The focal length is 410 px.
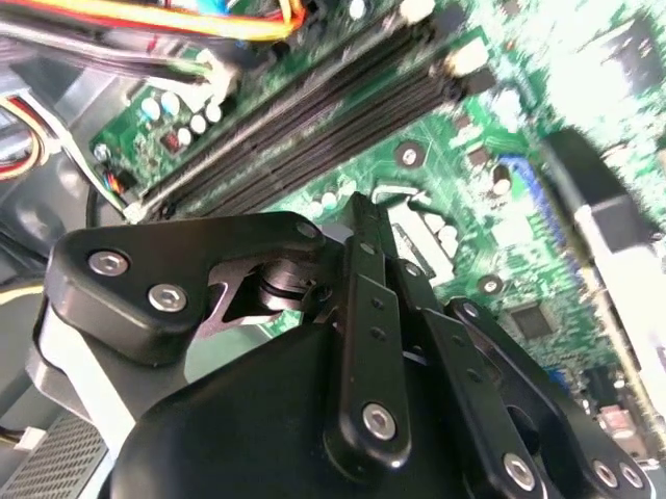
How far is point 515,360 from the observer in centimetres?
10.6

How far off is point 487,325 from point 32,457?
0.223 m

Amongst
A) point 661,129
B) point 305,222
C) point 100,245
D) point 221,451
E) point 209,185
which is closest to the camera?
point 221,451

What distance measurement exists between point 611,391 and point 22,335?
31.7 centimetres

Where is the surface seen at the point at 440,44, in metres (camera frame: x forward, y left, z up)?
(0.136, -0.036, 0.067)

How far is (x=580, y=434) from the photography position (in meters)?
0.087

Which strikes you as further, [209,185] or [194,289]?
[209,185]

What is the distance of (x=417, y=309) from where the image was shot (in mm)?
105

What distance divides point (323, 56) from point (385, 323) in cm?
10.4

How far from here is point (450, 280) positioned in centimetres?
19.3

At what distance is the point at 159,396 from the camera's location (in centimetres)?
7.0

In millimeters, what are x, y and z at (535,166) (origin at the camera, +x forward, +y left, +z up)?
(142, -70, 28)

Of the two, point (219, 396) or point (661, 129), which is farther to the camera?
point (661, 129)

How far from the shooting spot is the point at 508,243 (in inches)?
7.01

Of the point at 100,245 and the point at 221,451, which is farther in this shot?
the point at 100,245

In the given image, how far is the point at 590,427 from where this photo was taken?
3.58 inches

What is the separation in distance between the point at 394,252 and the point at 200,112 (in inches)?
3.68

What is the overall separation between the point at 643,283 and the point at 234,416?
0.313ft

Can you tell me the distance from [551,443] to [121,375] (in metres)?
0.089

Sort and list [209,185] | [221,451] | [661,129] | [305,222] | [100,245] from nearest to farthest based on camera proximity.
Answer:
[221,451], [100,245], [305,222], [661,129], [209,185]

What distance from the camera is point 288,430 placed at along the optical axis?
63mm

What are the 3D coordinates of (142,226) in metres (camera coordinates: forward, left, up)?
(0.086, 0.040, 0.004)

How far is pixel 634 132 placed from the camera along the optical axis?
14.1cm
